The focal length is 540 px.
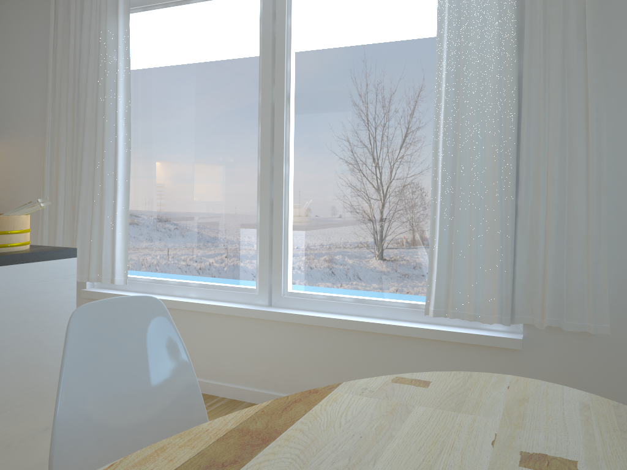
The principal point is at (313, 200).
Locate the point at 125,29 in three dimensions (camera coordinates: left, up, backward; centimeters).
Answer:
(120, 109, -345)

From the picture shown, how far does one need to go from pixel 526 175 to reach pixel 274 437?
72.1 inches

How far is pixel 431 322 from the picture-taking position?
108 inches

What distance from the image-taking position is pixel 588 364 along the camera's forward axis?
2393 mm

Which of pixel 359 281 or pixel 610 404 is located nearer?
pixel 610 404

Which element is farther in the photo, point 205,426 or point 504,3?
point 504,3

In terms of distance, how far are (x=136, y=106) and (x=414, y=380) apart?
9.35 feet

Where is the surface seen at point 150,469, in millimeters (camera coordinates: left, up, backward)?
(264, -436, -881)

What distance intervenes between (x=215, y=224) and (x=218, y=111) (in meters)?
0.69

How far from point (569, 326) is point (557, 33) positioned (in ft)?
4.19

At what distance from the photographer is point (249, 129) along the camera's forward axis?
3214 millimetres

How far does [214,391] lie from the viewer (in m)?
3.19

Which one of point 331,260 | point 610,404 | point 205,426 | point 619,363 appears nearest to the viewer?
point 205,426

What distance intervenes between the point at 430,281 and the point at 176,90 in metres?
1.97

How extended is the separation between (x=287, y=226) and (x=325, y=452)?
7.13 ft

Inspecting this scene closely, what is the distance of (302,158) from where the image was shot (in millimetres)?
3070

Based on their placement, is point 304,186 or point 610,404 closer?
point 610,404

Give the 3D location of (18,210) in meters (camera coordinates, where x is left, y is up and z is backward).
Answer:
(1.14, -0.04, -2.09)

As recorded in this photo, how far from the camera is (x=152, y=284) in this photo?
347cm

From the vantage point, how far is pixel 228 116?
129 inches

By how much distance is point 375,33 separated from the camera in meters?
2.89

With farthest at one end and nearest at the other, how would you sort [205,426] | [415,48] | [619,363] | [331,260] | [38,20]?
[38,20] > [331,260] > [415,48] > [619,363] > [205,426]

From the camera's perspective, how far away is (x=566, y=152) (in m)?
2.37
